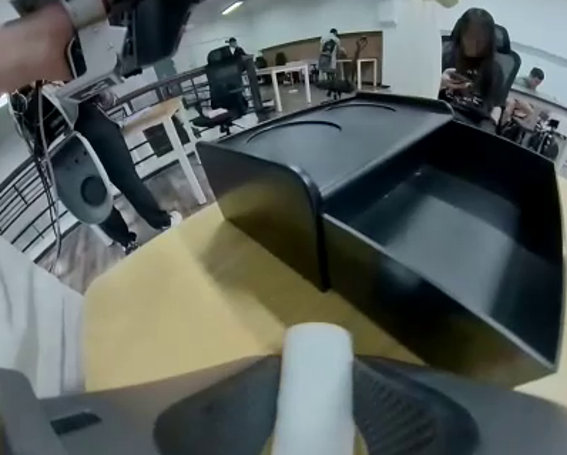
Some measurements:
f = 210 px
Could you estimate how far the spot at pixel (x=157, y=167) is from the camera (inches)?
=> 103.2
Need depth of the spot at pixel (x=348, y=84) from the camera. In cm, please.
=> 262.7
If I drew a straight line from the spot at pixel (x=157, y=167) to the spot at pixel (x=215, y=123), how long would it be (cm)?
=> 104.5
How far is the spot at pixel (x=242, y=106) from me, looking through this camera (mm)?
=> 2249
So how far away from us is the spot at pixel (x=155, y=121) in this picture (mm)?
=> 1307
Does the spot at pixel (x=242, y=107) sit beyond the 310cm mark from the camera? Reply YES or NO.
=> NO
